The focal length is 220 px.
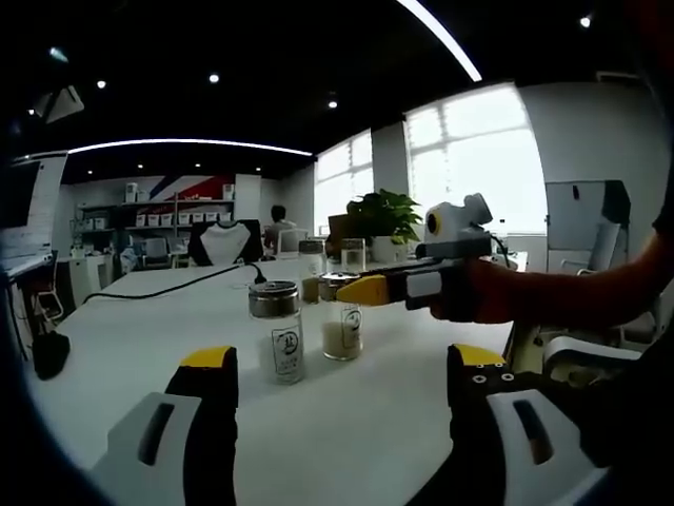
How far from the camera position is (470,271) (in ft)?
0.632

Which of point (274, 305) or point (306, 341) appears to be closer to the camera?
point (274, 305)

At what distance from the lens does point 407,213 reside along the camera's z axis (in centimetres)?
102.3

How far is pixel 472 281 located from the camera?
19.1cm

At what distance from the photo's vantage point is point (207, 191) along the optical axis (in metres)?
4.342

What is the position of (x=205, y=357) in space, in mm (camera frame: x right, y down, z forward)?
(-69, 52, 85)

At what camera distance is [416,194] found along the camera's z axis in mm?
2713

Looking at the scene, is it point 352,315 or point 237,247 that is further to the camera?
point 237,247

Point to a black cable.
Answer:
(171, 290)

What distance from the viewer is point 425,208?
262.5 cm

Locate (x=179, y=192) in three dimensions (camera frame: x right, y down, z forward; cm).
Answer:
(-378.4, -136.9, 391.3)

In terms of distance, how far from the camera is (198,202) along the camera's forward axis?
4116 mm

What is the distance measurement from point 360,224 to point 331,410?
98.9 centimetres

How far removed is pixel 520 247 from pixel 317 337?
231.2 centimetres

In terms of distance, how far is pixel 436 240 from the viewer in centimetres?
23.8

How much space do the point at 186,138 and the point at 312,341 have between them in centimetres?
395.4

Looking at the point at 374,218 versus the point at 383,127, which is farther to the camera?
the point at 383,127

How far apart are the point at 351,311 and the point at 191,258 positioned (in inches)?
47.96
